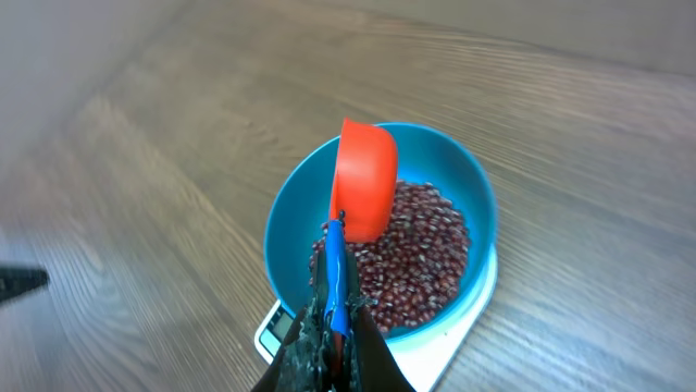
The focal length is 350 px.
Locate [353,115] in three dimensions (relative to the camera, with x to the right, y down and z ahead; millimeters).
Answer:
(12, -100, 452)

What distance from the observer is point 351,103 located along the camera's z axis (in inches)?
18.25

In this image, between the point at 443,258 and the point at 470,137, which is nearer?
the point at 443,258

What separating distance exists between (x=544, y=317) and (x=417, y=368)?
10.7 centimetres

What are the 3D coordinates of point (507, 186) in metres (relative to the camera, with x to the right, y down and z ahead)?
(0.154, -0.007, 0.334)

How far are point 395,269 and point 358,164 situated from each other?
13.8cm

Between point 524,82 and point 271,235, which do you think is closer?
point 271,235

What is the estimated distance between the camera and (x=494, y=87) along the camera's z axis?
0.396m

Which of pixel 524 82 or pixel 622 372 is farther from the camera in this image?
pixel 524 82

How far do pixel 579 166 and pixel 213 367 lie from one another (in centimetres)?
39.8

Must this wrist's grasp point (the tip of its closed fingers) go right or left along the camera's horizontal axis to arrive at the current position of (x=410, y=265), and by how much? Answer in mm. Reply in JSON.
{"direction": "right", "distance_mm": 51}

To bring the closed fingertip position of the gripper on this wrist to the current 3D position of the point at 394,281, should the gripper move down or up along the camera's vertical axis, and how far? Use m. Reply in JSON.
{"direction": "down", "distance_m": 0.031}

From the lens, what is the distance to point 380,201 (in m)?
0.165

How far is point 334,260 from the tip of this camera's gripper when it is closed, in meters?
0.017

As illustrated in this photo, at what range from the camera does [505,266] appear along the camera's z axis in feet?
0.985

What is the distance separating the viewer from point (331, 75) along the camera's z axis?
1.666ft

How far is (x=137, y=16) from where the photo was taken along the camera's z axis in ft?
2.488

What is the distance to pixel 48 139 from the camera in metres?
0.731

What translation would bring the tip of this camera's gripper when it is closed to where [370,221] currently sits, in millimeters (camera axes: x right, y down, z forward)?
(12, -22, 73)

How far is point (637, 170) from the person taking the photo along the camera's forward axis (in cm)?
30.0

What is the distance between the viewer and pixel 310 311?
0.273ft

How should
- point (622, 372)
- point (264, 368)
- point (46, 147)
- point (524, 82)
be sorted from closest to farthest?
point (622, 372), point (264, 368), point (524, 82), point (46, 147)

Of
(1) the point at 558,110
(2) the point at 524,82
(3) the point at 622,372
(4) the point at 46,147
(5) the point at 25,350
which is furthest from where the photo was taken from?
(4) the point at 46,147

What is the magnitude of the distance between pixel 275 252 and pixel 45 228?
53.1 centimetres

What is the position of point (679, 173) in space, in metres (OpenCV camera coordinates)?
(0.275, -0.017, 0.288)

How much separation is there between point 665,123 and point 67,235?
0.761 meters

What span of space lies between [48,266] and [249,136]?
360 mm
